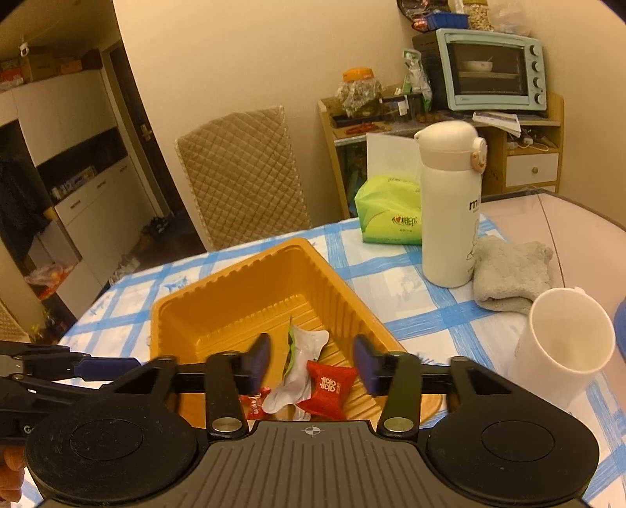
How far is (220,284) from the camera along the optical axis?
0.358 metres

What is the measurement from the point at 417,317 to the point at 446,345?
0.052m

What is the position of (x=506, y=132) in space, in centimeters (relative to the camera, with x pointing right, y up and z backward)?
(67.0, 47.5, -76.4)

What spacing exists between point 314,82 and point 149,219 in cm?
255.1

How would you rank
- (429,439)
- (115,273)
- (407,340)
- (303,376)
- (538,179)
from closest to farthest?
(429,439) → (303,376) → (407,340) → (538,179) → (115,273)

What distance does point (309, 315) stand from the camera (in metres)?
0.358

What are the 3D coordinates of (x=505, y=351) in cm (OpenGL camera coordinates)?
(19.6, -8.3, -24.3)

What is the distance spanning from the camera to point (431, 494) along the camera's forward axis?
1.42 inches

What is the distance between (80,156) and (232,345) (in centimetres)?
289.5

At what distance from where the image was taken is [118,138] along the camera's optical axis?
237.8 cm

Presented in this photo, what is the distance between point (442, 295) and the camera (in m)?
0.328

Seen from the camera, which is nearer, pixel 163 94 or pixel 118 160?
pixel 163 94

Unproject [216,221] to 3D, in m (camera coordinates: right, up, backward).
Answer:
(-0.391, 0.198, -1.136)

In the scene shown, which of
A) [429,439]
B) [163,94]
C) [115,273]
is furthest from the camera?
[115,273]

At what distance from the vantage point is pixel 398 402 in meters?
0.066

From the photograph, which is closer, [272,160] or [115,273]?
[272,160]

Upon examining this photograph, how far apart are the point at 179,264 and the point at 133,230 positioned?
8.345 ft

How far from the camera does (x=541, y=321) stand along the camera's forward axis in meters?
0.188

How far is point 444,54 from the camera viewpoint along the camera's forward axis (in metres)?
0.684

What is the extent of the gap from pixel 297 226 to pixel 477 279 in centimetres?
92.2

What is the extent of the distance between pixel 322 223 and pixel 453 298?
113.4 cm

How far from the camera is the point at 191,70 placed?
960 mm
